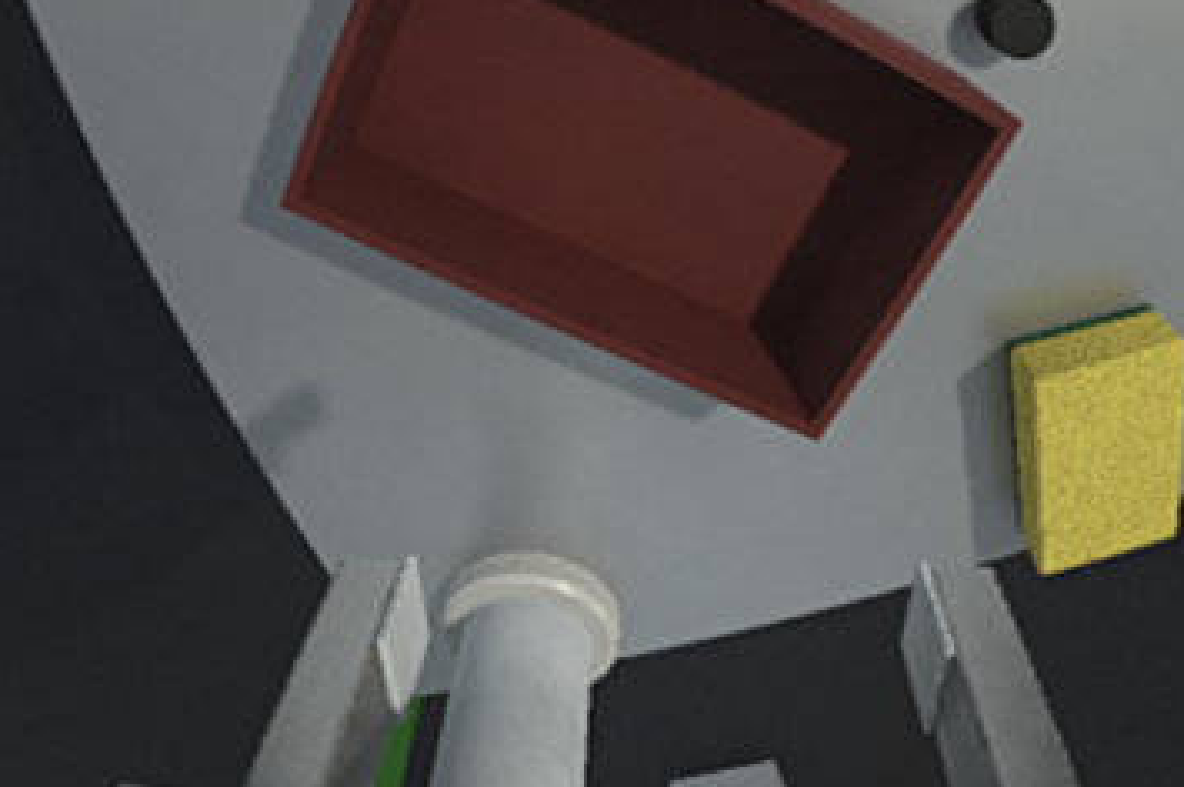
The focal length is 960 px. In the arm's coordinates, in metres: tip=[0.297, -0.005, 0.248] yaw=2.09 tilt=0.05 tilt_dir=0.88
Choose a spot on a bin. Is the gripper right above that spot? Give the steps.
Bin: pixel (638, 135)
Spot straight below the gripper: (661, 104)
Offset right in the picture ≈ -0.008 m
Offset up in the picture ≈ -0.013 m
Picture right, in the arm's axes = (cos(yaw), sin(yaw)) = (cos(2.09), sin(2.09)) = (-0.496, 0.868)
Picture up, in the arm's axes = (-sin(yaw), cos(yaw)) = (-0.868, -0.496)
Move = offset right × picture right + offset up × picture up = -0.008 × (-0.496, 0.868) + (-0.013) × (-0.868, -0.496) = (0.015, 0.000) m
New position = tip + move = (0.297, -0.005) + (0.015, 0.000) = (0.312, -0.005) m
Distance to move = √(0.015² + 0.000²) = 0.015 m
Lined up (within 0.02 m)? 0.015 < 0.02, so yes
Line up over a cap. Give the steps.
Cap: pixel (1015, 21)
Spot straight below the gripper: (661, 104)
Offset right in the picture ≈ 0.130 m
Offset up in the picture ≈ 0.040 m
Picture right, in the arm's axes = (cos(yaw), sin(yaw)) = (cos(2.09), sin(2.09)) = (-0.496, 0.868)
Picture up, in the arm's axes = (-sin(yaw), cos(yaw)) = (-0.868, -0.496)
Move = offset right × picture right + offset up × picture up = 0.130 × (-0.496, 0.868) + 0.040 × (-0.868, -0.496) = (-0.099, 0.093) m
New position = tip + move = (0.297, -0.005) + (-0.099, 0.093) = (0.198, 0.088) m
Distance to move = √((-0.099)² + 0.093²) = 0.136 m
Already lined up (within 0.02 m)? 0.136 ≥ 0.02, so no
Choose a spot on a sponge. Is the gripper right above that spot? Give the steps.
Sponge: pixel (1095, 435)
Spot straight below the gripper: (661, 104)
Offset right in the picture ≈ 0.189 m
Offset up in the picture ≈ -0.130 m
Picture right, in the arm's axes = (cos(yaw), sin(yaw)) = (cos(2.09), sin(2.09)) = (-0.496, 0.868)
Picture up, in the arm's axes = (-sin(yaw), cos(yaw)) = (-0.868, -0.496)
Move = offset right × picture right + offset up × picture up = 0.189 × (-0.496, 0.868) + (-0.130) × (-0.868, -0.496) = (0.019, 0.229) m
New position = tip + move = (0.297, -0.005) + (0.019, 0.229) = (0.316, 0.224) m
Distance to move = √(0.019² + 0.229²) = 0.230 m
Lined up (within 0.02 m)? 0.230 ≥ 0.02, so no
